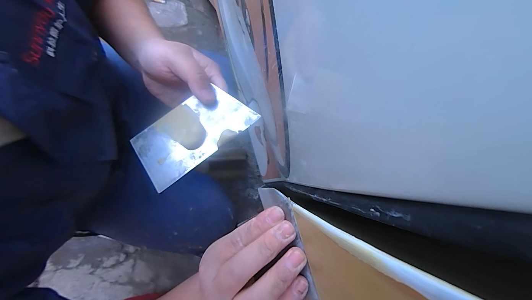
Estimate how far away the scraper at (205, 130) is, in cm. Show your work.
Endpoints: (144, 168), (237, 99)
Real size ≈ 12.7 cm
Size in pixels = √((237 − 144)² + (168 − 99)²) = 116 px
Focal length ≈ 240 px
Depth = focal length × real size ÷ size in pixels = 240 × 12.7 ÷ 116 = 26.3 cm
